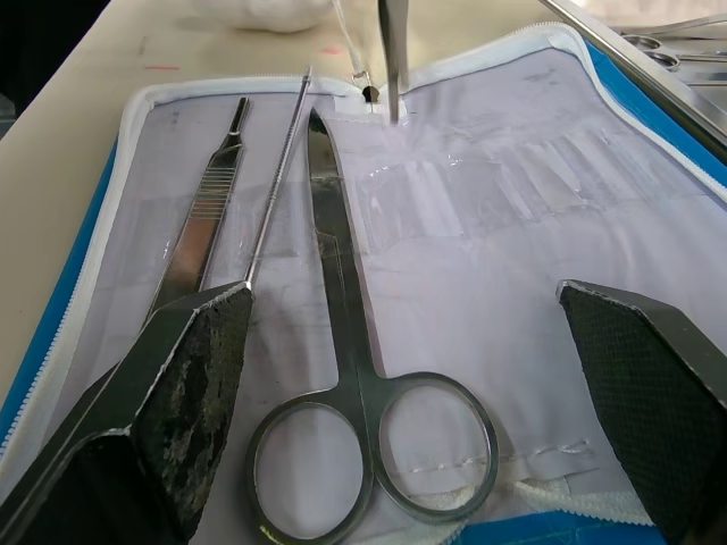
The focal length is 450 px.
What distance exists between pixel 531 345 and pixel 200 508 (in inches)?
2.72

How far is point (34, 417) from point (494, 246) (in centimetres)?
10.3

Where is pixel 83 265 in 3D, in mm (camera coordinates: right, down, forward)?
(-69, -1, 109)

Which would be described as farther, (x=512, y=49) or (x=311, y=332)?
(x=512, y=49)

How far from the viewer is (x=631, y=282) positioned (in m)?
0.10

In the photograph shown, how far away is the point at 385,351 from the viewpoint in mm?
95

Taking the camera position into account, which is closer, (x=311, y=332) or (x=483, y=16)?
(x=311, y=332)

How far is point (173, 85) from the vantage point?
0.16 metres

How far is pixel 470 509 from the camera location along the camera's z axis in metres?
0.07

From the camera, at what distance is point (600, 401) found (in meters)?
0.08

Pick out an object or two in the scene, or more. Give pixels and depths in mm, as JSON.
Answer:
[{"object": "flat handle", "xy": [206, 226], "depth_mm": 117}, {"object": "thin probe", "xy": [280, 170], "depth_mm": 131}]

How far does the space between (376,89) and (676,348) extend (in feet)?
0.43

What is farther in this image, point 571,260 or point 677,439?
point 571,260

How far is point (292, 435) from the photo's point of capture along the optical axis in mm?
80

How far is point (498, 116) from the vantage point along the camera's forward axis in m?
0.15

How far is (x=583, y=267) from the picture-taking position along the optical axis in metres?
0.11

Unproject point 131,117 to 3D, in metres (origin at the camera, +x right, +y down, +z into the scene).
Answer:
(-0.078, -0.051, 0.149)

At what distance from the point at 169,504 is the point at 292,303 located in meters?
0.05
